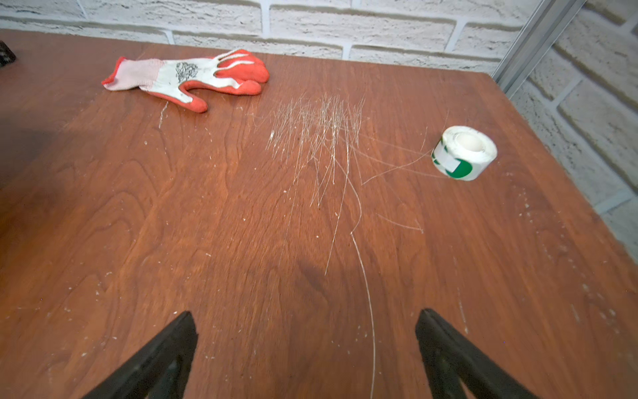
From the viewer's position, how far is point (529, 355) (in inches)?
6.15

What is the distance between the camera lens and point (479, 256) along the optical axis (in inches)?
7.73

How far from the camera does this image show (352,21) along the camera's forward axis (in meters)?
0.363

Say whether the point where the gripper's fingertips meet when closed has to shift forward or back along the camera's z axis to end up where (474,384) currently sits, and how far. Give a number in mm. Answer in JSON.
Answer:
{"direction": "back", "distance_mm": 28}

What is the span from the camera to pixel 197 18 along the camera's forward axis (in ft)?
1.226

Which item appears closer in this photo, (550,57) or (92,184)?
(92,184)

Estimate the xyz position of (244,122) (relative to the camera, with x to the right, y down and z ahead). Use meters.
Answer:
(-0.080, -0.085, 0.285)

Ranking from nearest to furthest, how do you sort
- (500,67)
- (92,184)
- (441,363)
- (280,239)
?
(441,363), (280,239), (92,184), (500,67)

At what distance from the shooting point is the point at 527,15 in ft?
1.134

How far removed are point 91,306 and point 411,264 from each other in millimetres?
247

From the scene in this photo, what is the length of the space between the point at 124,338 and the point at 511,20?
1.963 ft

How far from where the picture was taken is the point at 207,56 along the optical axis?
351 mm

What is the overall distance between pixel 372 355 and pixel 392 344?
0.055 ft

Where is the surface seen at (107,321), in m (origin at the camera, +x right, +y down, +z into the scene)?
(-0.140, 0.084, 0.157)

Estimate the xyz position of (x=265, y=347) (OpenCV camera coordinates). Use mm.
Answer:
(-28, 98, 153)

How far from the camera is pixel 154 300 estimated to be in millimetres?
166

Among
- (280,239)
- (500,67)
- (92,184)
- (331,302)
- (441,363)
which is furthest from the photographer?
(500,67)

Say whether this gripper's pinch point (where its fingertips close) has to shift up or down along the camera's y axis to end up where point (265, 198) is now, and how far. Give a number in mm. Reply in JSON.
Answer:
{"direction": "up", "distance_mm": 47}

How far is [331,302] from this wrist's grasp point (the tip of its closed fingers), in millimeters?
83

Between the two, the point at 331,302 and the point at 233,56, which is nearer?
the point at 331,302

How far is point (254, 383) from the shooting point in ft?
0.465

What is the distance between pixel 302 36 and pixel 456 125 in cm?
27.8

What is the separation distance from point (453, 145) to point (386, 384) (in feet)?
0.698

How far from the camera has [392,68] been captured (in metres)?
0.383

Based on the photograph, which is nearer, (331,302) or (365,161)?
(331,302)

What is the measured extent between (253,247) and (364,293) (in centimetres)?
9.7

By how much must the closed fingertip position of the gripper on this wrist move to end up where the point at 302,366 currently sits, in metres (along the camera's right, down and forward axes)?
(-0.002, 0.056, 0.053)
